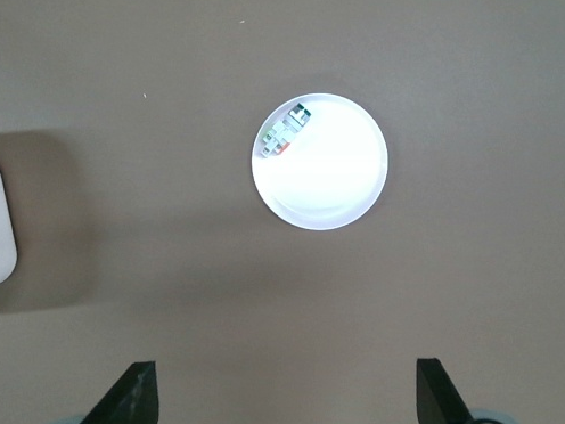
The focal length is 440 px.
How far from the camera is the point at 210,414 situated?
67.9 centimetres

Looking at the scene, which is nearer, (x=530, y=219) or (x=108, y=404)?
(x=108, y=404)

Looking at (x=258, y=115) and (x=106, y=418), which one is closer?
(x=106, y=418)

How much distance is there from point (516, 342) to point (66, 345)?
66.8 cm

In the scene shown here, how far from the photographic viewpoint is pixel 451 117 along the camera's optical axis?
0.586 meters

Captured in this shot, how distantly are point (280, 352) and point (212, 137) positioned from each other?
0.327 meters

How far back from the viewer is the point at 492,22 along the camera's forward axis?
1.849 ft

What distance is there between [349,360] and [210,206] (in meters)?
0.303

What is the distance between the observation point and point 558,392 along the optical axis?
62.8 centimetres

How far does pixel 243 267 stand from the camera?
64.2 centimetres

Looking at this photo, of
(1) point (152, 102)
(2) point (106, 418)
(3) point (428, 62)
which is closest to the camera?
(2) point (106, 418)

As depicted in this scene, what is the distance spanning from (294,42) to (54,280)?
486 mm

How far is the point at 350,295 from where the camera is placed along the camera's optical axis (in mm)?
634

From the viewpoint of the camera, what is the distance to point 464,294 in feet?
2.032

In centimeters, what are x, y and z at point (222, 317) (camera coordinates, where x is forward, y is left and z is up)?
(65.5, 8.6, -15.4)

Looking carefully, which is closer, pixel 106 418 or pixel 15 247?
pixel 106 418

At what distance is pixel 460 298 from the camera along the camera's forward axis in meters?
0.621

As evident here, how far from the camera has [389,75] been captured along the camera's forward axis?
58.5cm

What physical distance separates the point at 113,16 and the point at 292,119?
281mm

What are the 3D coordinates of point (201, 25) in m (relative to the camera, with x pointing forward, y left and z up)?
(0.598, 0.109, 0.251)

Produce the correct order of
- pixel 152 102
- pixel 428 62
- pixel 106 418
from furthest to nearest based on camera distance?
1. pixel 152 102
2. pixel 428 62
3. pixel 106 418

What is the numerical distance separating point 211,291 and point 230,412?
192 mm

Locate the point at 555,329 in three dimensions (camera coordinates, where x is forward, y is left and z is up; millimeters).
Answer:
(615, -400, -173)
